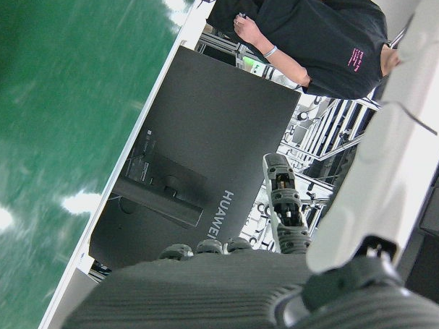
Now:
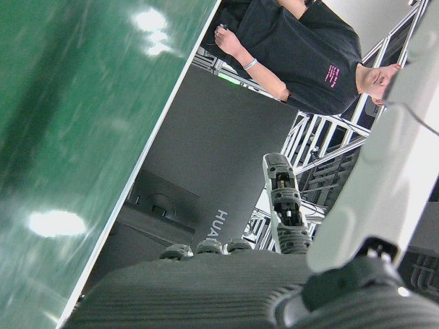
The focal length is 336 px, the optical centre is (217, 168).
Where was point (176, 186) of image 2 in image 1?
[186, 169]
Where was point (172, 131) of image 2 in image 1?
[182, 116]
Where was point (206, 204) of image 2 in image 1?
[214, 185]
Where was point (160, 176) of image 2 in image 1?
[172, 159]
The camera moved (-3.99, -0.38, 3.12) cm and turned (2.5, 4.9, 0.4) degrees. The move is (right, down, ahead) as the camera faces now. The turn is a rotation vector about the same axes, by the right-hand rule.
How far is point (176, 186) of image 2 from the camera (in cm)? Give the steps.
Match in image 1: (186, 169)
Lens distortion: small
Without the rotation = (186, 169) rotated by (-2.5, -4.9, -0.4) degrees = (157, 184)
Shift in x = 157 - 176 = -19 px
Pixels from centre = 157 - 217 = -60 px
Depth = (focal length * move right - pixels from centre * move ahead) / shift = (336 * (-3.99) - (-60) * 3.12) / (-19) = (-1340.64 - (-187.2)) / (-19) = -1153.44 / (-19) = 60.7 cm
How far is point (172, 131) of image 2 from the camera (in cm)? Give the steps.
Match in image 1: (182, 116)
Lens distortion: small
Without the rotation = (182, 116) rotated by (-2.5, -4.9, -0.4) degrees = (153, 131)
Shift in x = 153 - 172 = -19 px
Pixels from centre = 153 - 217 = -64 px
Depth = (focal length * move right - pixels from centre * move ahead) / shift = (336 * (-3.99) - (-64) * 3.12) / (-19) = (-1340.64 - (-199.68)) / (-19) = -1140.96 / (-19) = 60.1 cm
